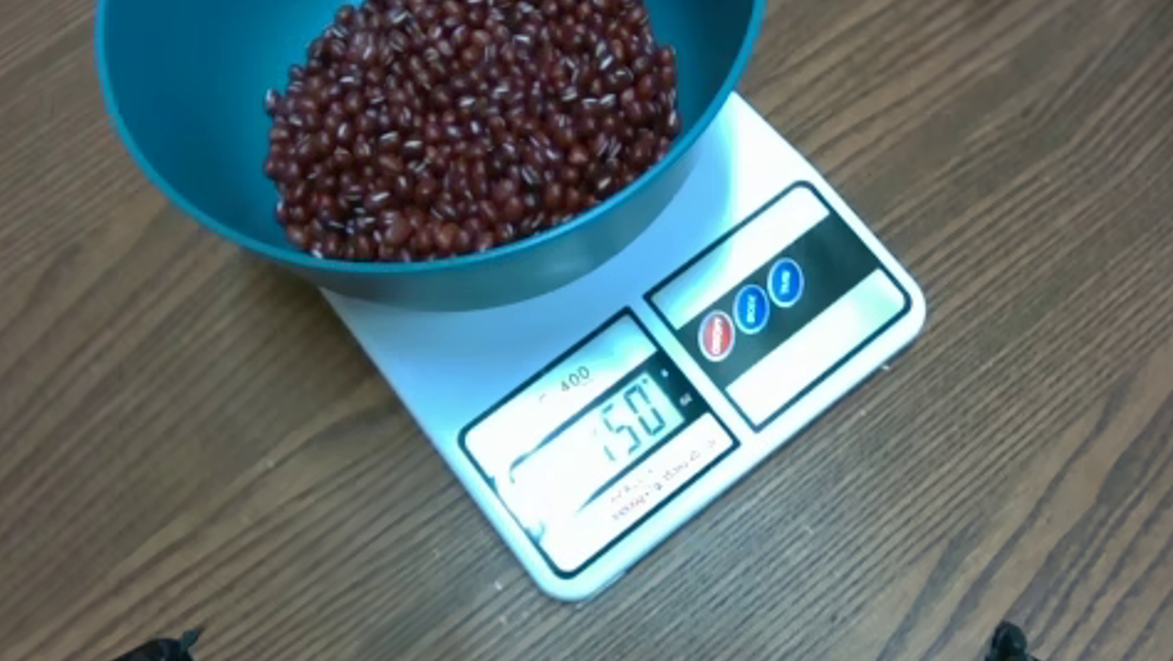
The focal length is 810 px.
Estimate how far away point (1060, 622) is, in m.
0.237
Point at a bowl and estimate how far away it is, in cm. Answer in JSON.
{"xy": [211, 21], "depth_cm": 23.2}
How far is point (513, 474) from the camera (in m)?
0.243
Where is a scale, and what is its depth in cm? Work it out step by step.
Position in the image: (602, 397)
Edge pixels: (444, 456), (821, 178)
Apparent size = √((821 - 444)² + (456 - 178)²) = 468 px
Real size ≈ 15.1 cm
Distance from the camera = focal length · real size / apparent size = 810 · 15.1 / 468 = 26.1 cm
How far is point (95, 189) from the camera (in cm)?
30.4
